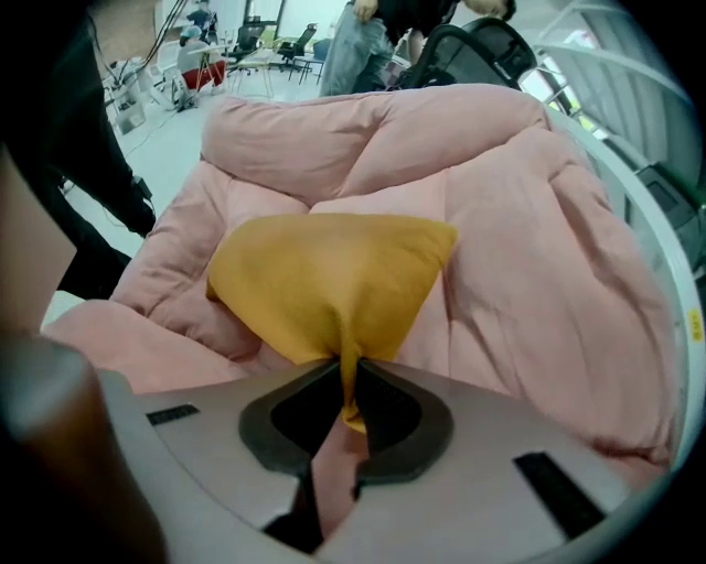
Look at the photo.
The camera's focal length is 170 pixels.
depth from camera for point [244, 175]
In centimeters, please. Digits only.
29.9
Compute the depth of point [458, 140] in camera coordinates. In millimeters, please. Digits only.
184
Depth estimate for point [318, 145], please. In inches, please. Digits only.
10.0
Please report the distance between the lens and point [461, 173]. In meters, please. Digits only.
0.190
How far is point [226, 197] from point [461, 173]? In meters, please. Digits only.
0.463
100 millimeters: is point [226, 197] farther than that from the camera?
yes
